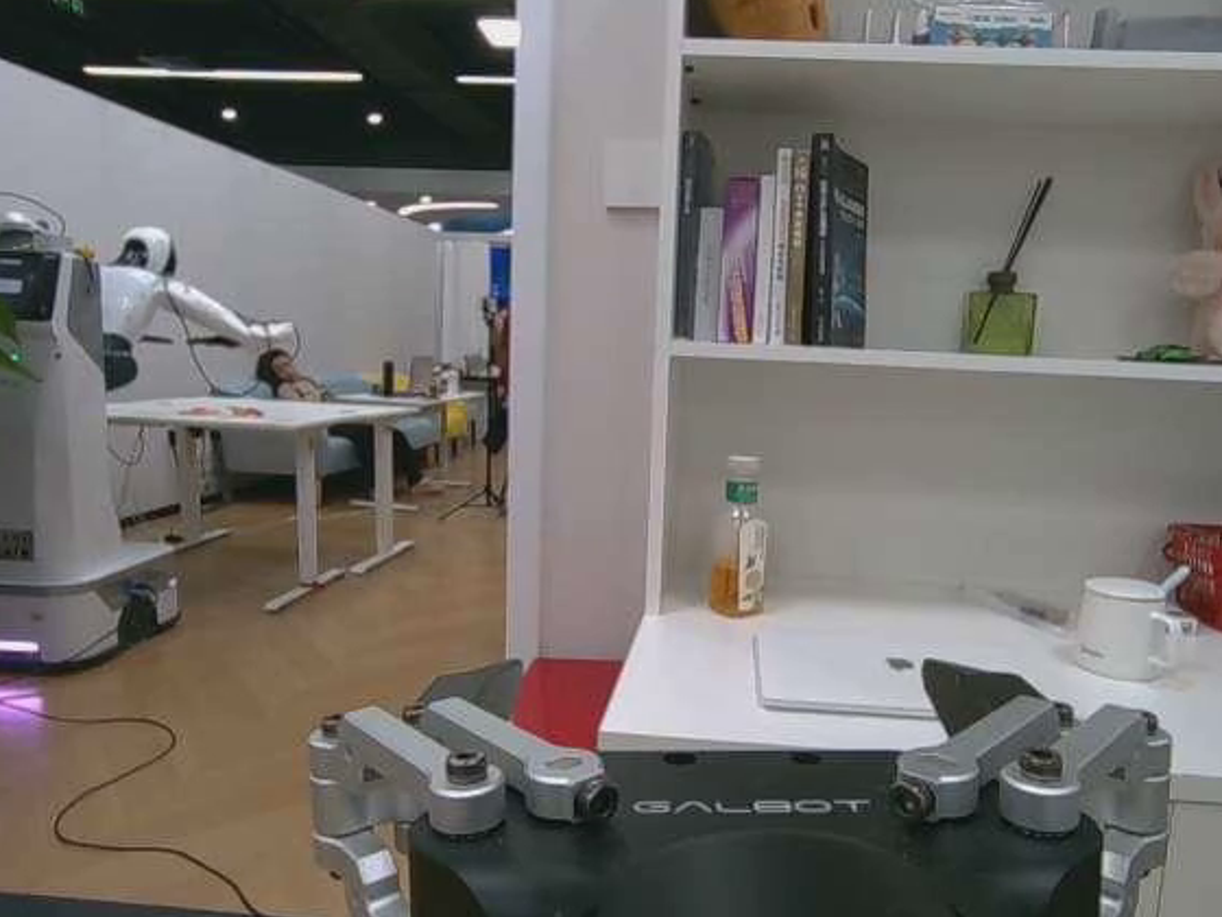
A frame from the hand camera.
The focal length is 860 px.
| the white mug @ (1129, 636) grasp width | 11.0 cm |
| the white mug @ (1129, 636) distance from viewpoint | 89.3 cm |
